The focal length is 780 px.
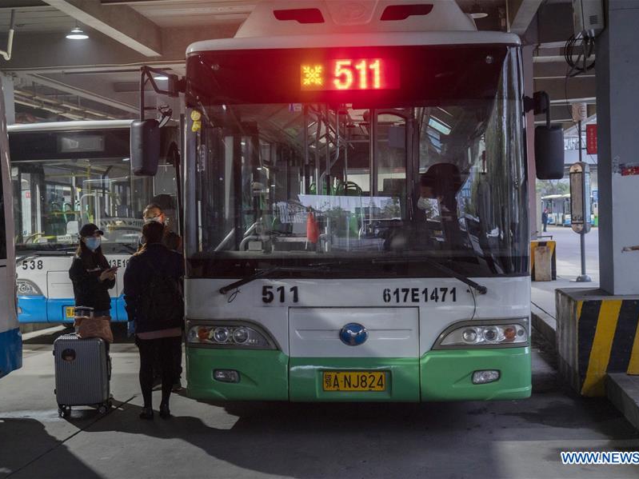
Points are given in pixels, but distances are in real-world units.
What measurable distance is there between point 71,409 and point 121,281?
153 inches

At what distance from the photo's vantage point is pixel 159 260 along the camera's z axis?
21.7 feet

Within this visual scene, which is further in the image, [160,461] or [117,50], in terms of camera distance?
[117,50]

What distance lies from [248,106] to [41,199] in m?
5.87

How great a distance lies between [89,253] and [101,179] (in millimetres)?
2653

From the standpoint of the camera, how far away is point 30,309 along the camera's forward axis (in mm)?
10681

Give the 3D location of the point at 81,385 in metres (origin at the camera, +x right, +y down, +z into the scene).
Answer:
(-2.04, 1.26, 6.76)

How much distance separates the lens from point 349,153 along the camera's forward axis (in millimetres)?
5697

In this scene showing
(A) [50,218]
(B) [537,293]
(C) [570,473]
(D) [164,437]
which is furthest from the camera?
(B) [537,293]

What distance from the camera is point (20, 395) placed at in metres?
7.82

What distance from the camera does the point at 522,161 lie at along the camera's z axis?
5.65 metres

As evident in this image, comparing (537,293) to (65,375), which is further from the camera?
(537,293)

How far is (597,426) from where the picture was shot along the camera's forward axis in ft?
20.4

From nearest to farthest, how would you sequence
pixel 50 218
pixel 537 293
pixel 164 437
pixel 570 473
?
1. pixel 570 473
2. pixel 164 437
3. pixel 50 218
4. pixel 537 293

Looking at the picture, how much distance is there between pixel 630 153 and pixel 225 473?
4537 mm

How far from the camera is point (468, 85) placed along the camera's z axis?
5.65m

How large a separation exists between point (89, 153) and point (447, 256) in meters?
6.56

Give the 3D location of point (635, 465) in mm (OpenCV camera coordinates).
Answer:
(2121, 1520, 5240)

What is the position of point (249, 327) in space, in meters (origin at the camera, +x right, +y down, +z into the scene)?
(-0.51, 0.64, 5.72)

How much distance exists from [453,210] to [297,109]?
1357 millimetres

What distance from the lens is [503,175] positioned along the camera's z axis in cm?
562

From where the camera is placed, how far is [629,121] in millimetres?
7015

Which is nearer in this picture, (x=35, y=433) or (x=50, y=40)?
(x=35, y=433)
